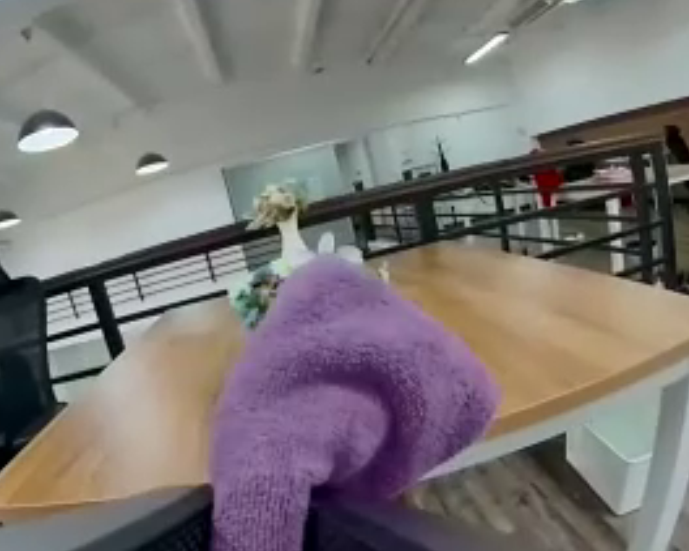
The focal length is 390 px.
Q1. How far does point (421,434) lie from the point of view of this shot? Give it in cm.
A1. 10.5 centimetres.

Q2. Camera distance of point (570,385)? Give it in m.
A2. 0.400 metres.

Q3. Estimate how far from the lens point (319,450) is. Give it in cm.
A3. 9.3 centimetres.

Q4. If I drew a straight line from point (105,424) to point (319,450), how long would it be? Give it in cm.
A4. 54.0 centimetres.

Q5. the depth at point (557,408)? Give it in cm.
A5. 39.4 centimetres.

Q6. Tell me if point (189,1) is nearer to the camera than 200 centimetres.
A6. No.

